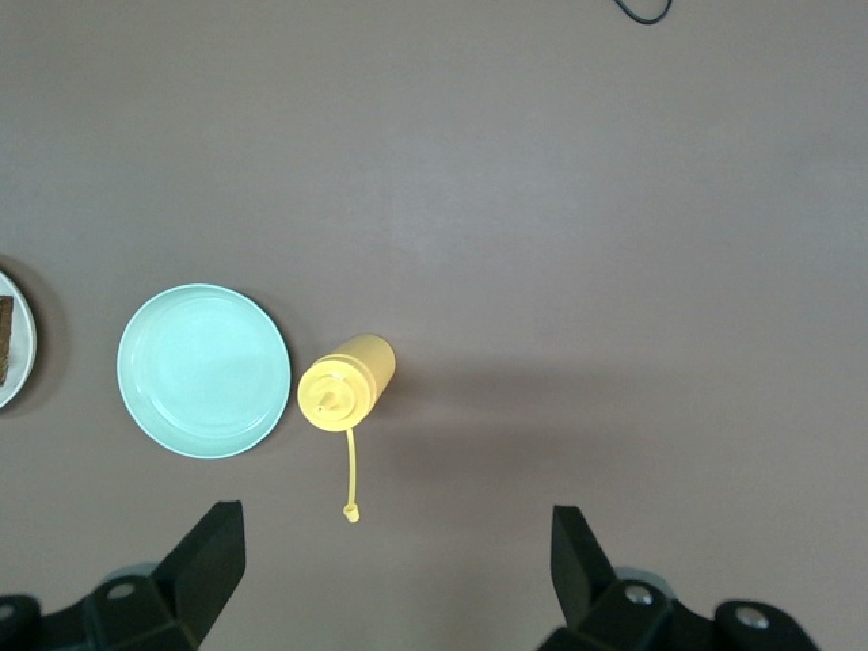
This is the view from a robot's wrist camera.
The forward distance from the fingertips along the gripper's axis to the yellow squeeze bottle near <342, 387> is 26.1 cm.
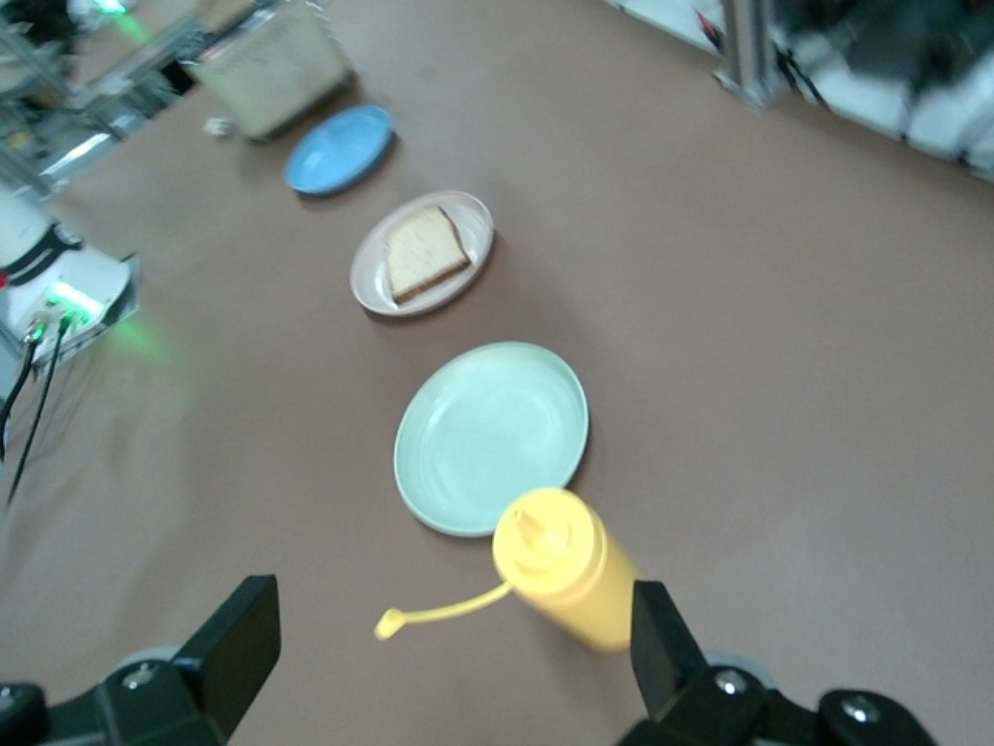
The forward distance from the fingertips along the gripper's axis to the mint-green plate near <494, 428> is 42.2 cm.
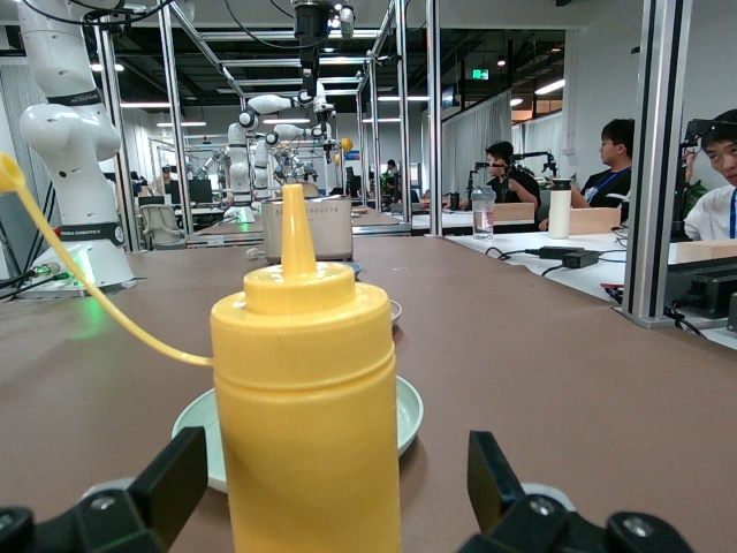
The forward distance from the fingertips along the gripper's axis to the mint-green plate near <200, 414> is 20.5 cm.
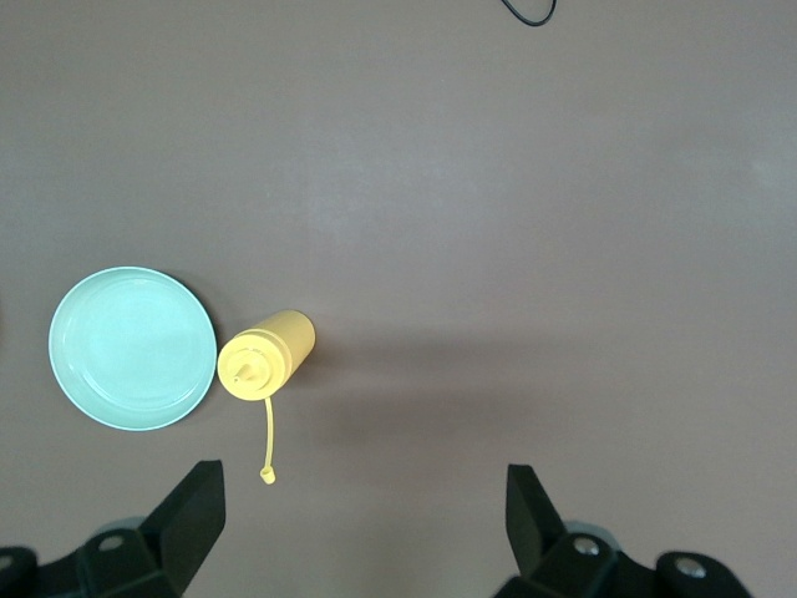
The forward distance from the fingertips along the gripper's axis to the yellow squeeze bottle near <262, 355> is 25.8 cm.
